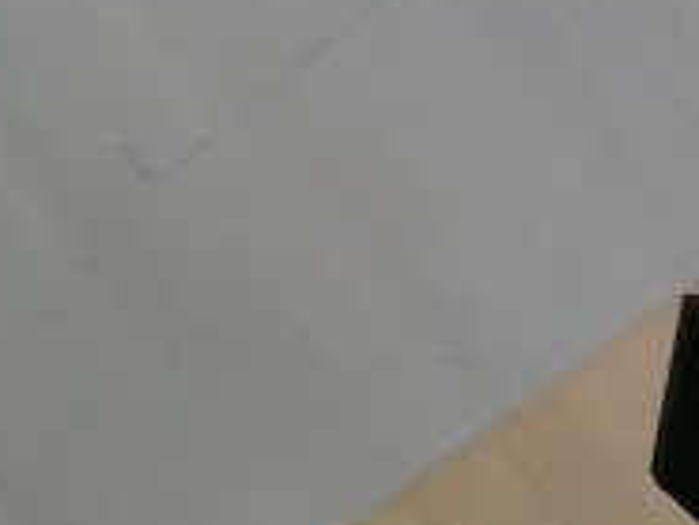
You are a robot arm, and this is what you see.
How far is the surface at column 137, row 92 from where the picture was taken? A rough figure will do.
28 cm

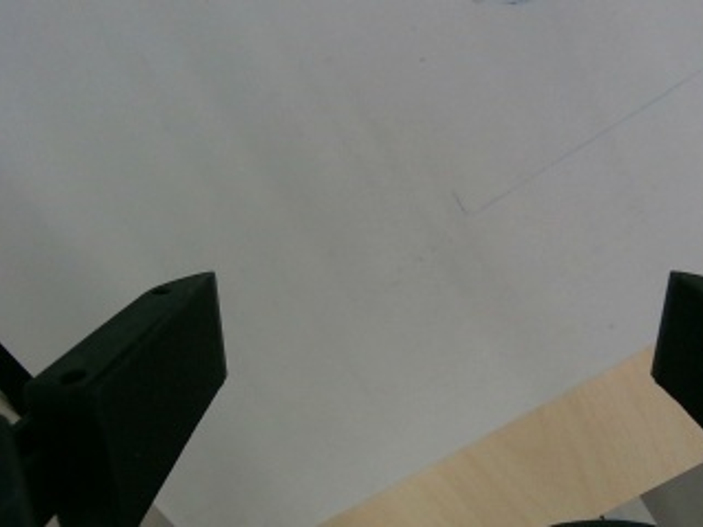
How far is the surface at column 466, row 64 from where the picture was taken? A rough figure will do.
27 cm

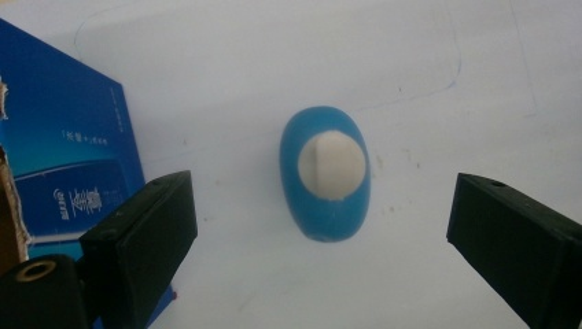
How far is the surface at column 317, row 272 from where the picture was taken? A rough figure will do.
35 cm

